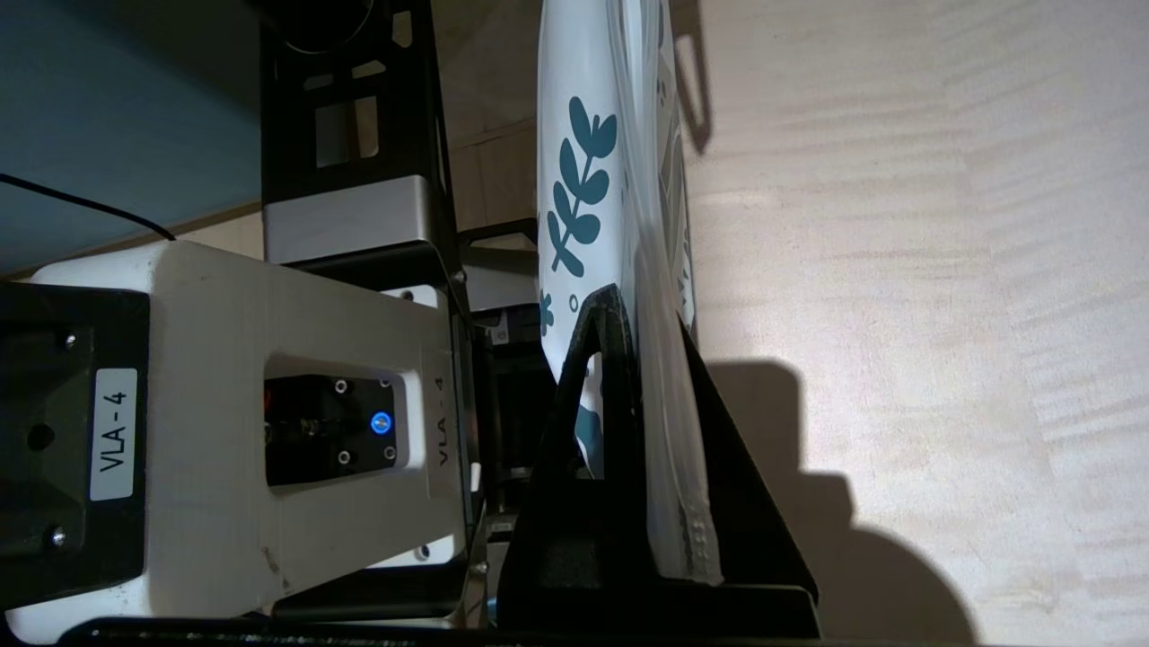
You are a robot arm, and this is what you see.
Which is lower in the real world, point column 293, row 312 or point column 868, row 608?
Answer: Point column 868, row 608
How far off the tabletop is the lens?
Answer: About 26.8cm
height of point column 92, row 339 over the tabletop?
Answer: About 13.7cm
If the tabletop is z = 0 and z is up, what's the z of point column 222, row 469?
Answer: About 9.3cm
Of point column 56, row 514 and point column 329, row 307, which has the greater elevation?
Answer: Point column 56, row 514
